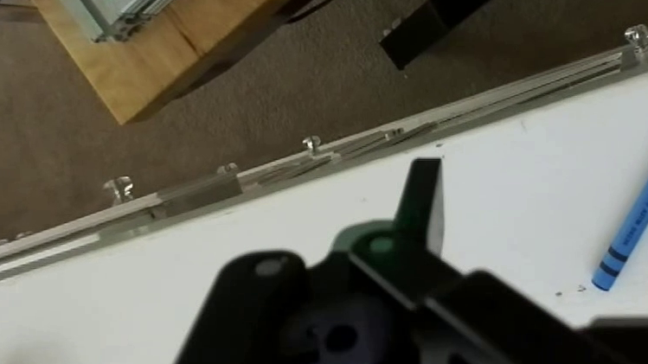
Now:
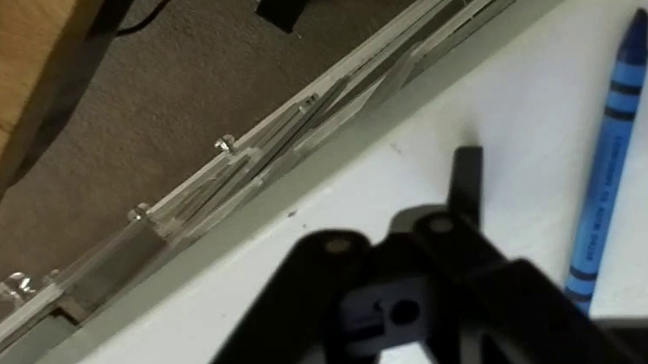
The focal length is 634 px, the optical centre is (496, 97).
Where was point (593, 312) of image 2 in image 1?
[611, 294]
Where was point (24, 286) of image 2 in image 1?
[127, 190]
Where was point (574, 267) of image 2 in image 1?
[613, 248]
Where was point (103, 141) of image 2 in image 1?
[209, 107]
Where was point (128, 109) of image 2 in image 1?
[241, 87]
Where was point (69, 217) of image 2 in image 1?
[153, 161]
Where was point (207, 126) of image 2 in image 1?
[298, 125]
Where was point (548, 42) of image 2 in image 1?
[644, 89]
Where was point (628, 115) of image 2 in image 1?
out of view
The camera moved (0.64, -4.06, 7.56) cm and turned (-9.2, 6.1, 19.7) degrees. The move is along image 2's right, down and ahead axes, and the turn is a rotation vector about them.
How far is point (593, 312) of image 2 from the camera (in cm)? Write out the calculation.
In image 1: (611, 294)
Lens distortion: small
Without the rotation = (611, 294) rotated by (9.2, -6.1, -19.7) degrees = (581, 150)
Parallax in y = 150 − 312 = -162 px
Pixels from centre = 150 − 97 = 53 px
Depth = (focal length × move down − pixels from centre × move ahead) ÷ parallax = (634 × (-4.06) − 53 × 7.56) ÷ (-162) = (-2574.04 − 400.68) ÷ (-162) = -2974.72 ÷ (-162) = 18.4 cm
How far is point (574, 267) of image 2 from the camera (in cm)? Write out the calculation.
In image 1: (613, 248)
Lens distortion: small
Without the rotation = (613, 248) rotated by (9.2, -6.1, -19.7) degrees = (569, 109)
Parallax in y = 109 − 267 = -158 px
Pixels from centre = 109 − 97 = 12 px
Depth = (focal length × move down − pixels from centre × move ahead) ÷ parallax = (634 × (-4.06) − 12 × 7.56) ÷ (-158) = (-2574.04 − 90.72) ÷ (-158) = -2664.76 ÷ (-158) = 16.9 cm
